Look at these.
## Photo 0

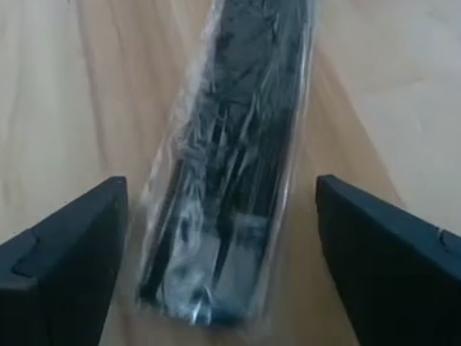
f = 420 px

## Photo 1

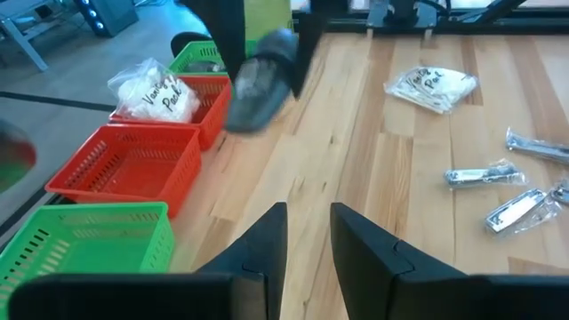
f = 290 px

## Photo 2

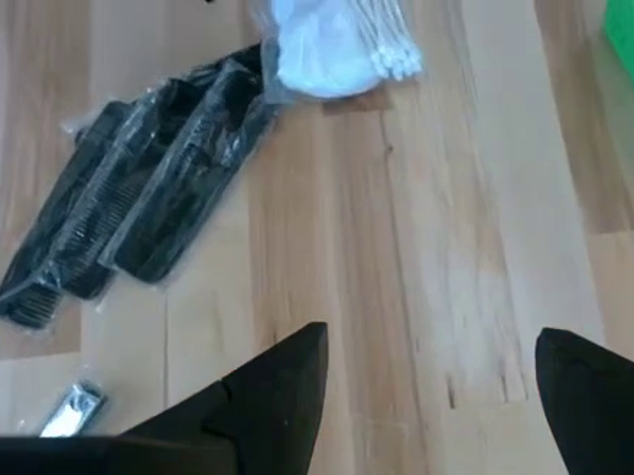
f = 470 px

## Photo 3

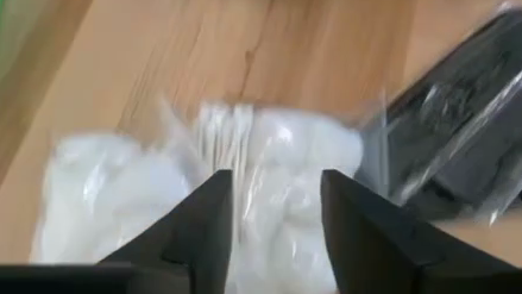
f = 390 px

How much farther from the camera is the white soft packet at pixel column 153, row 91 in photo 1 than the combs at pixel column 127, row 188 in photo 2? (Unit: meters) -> 0.16
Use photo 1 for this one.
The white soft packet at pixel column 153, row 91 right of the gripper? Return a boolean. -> false
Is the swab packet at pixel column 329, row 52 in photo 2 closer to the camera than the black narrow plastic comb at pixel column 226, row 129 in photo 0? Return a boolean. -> false
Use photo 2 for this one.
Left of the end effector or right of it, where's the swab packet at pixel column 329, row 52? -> left
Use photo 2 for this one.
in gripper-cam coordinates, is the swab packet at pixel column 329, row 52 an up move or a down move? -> up
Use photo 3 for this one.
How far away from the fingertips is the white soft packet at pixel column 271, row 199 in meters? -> 0.05
